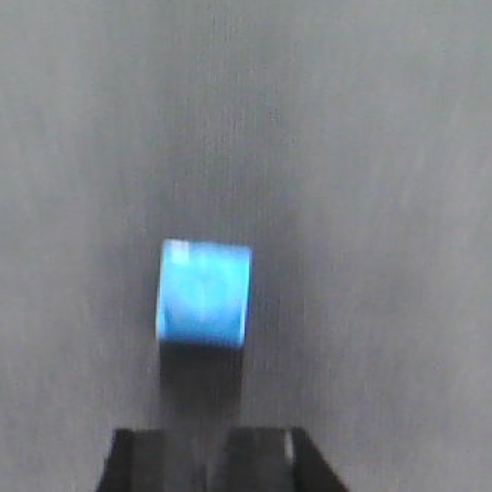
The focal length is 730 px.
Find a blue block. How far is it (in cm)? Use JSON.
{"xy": [203, 276], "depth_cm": 25.9}
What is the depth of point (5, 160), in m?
0.295
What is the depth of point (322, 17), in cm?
30.8
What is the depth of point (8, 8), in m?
0.306
